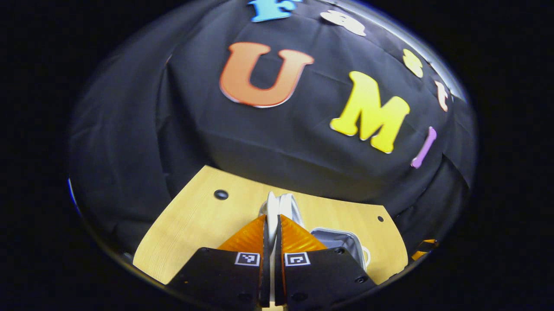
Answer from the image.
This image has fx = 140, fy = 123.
**Question:** depth of the spot at <331, 211> relative to the spot at <343, 233>, how much more
**Answer:** 0.19 m

**Question:** Let me know the depth of the spot at <355, 121>.
**Answer:** 0.44 m

**Question:** What's the range from the camera to the spot at <382, 125>?
**Answer:** 0.44 m

**Question:** Where along the depth axis is the spot at <237, 115>, counting from the camera?
**Answer:** 0.46 m

**Question:** Report the depth value at the spot at <304, 148>.
**Answer:** 0.51 m

**Question:** For this image, determine the depth of the spot at <258, 147>.
**Answer:** 0.51 m

